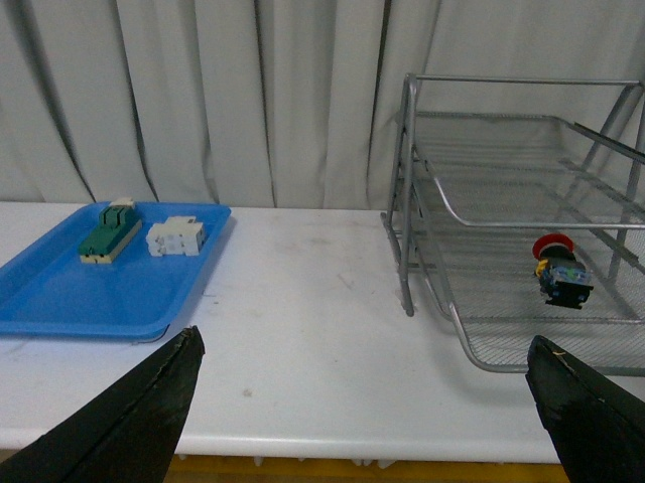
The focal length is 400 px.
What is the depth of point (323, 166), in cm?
69.8
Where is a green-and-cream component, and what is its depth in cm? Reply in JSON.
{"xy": [109, 234], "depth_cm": 60.5}
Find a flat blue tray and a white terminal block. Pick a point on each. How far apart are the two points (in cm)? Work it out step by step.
Flat blue tray: pixel (60, 303), depth ~ 51.0 cm
White terminal block: pixel (176, 236), depth ~ 59.3 cm
Difference across the image ~ 14.8 cm
Depth difference = 59.3 - 51.0 = 8.3 cm
Distance = sqrt(difference across the image**2 + depth difference**2) = sqrt(14.8**2 + 8.3**2) = 17.0 cm
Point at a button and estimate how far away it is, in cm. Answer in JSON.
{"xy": [561, 270], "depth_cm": 36.7}
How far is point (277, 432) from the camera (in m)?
0.358
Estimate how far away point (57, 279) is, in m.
0.553
